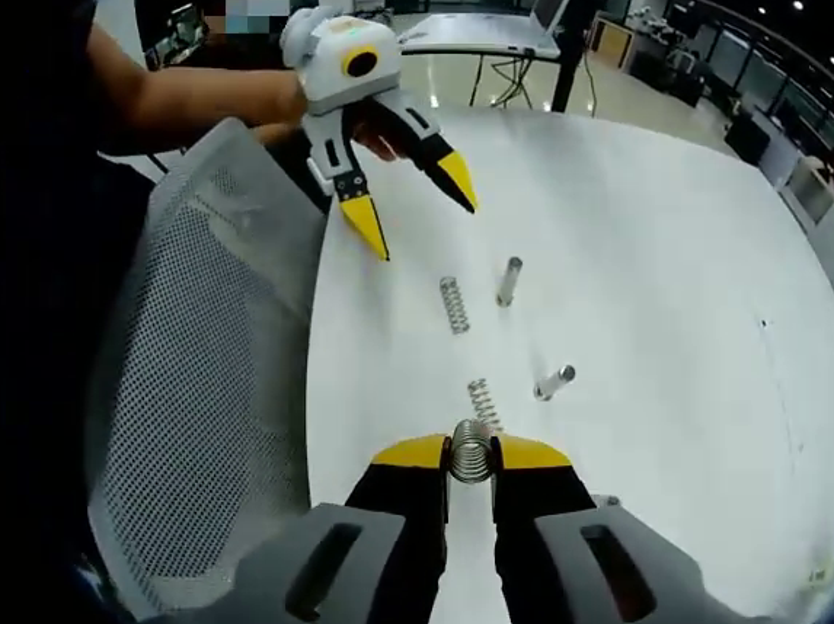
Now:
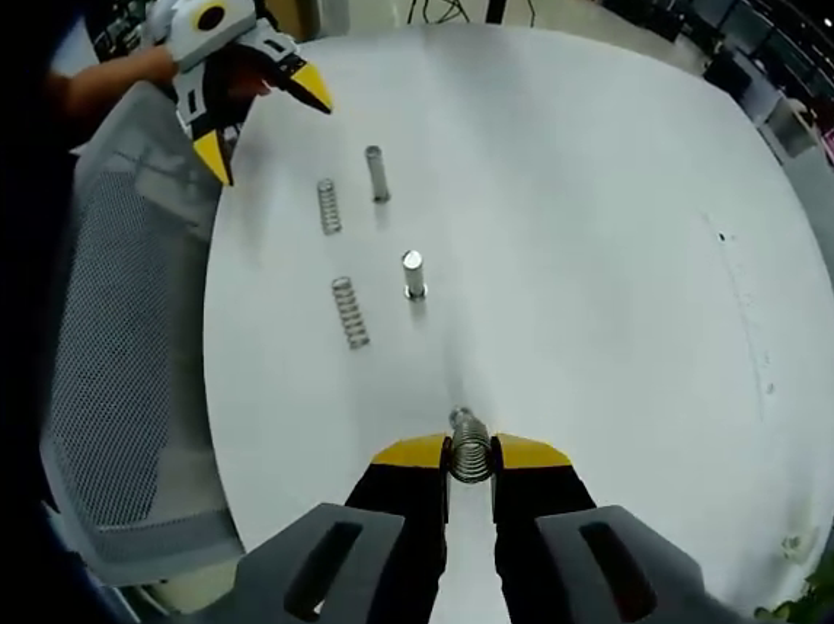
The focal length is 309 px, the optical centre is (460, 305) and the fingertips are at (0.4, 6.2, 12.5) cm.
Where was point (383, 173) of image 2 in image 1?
[514, 283]
